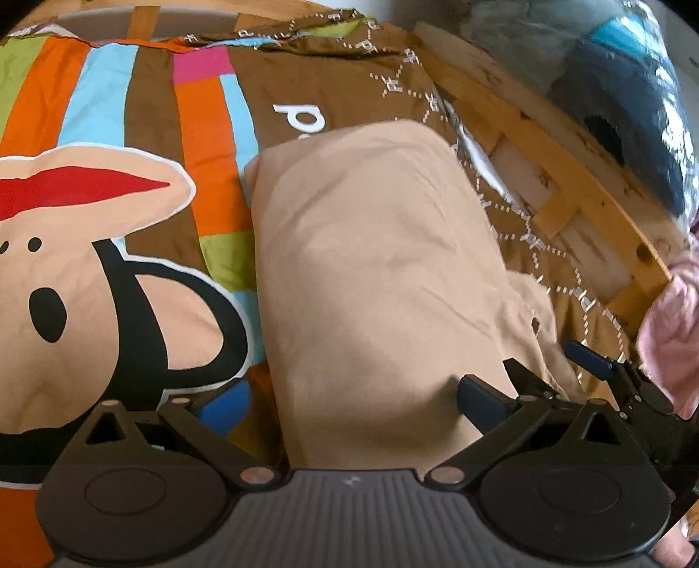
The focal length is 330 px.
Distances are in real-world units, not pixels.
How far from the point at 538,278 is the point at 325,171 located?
27.1 cm

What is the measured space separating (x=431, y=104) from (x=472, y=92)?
0.135 metres

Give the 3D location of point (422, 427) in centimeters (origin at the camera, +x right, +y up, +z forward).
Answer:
(3.3, -5.8, 14.3)

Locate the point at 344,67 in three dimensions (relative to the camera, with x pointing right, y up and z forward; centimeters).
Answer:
(-1.3, 37.7, 42.1)

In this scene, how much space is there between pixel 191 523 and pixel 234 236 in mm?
262

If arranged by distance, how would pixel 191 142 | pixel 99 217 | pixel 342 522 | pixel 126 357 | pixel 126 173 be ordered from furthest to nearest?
pixel 191 142 → pixel 126 173 → pixel 99 217 → pixel 126 357 → pixel 342 522

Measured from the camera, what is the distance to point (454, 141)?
0.454 meters

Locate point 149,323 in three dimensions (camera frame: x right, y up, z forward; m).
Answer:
(-0.138, -0.014, 0.191)

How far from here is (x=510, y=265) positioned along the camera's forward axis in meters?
0.347

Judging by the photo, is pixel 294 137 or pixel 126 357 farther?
pixel 294 137

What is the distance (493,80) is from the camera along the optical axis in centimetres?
46.8

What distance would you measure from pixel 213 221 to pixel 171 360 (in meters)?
0.140

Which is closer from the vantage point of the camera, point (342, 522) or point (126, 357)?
point (342, 522)

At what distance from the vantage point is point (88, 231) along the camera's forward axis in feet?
0.648

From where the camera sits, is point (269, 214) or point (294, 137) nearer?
point (269, 214)

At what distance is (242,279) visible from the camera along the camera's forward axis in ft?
0.827

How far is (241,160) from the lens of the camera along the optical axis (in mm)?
320

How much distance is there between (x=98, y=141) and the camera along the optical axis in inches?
9.19

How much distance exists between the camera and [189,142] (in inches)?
11.49

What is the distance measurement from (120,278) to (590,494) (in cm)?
27.6

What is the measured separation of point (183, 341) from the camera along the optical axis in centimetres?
19.5

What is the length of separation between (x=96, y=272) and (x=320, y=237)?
0.172m

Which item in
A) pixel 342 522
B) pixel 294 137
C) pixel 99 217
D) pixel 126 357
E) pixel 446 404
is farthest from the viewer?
pixel 294 137
